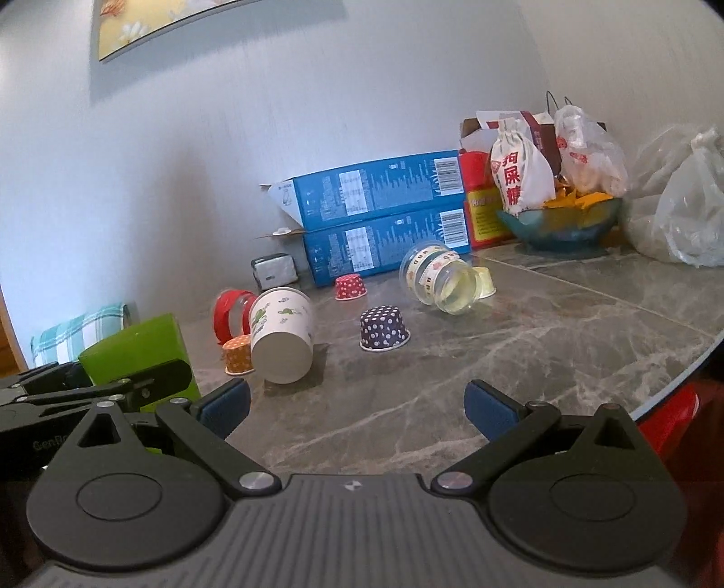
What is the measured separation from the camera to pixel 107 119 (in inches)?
25.82

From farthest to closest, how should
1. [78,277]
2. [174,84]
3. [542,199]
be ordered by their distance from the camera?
[78,277], [174,84], [542,199]

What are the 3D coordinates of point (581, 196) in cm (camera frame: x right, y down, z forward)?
(37.2, -18.0, 45.6)

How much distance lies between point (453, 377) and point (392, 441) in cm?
7.4

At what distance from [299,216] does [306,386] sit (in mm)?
375

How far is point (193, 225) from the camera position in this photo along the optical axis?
0.784 meters

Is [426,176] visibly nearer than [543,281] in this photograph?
No

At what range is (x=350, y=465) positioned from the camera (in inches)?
6.71

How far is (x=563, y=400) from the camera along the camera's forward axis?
172mm

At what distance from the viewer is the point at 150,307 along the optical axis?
0.813 m

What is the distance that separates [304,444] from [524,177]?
0.496m

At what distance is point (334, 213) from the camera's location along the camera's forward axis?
0.576 metres

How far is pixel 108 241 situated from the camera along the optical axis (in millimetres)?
749

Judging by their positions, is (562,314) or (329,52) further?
(329,52)

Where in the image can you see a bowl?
(561, 226)

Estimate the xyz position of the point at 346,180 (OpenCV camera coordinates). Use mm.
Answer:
(-23, -213, 561)

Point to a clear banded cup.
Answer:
(437, 278)

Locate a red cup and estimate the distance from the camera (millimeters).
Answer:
(231, 315), 369 millimeters

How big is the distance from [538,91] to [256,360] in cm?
112.8

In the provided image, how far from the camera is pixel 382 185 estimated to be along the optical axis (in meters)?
0.572
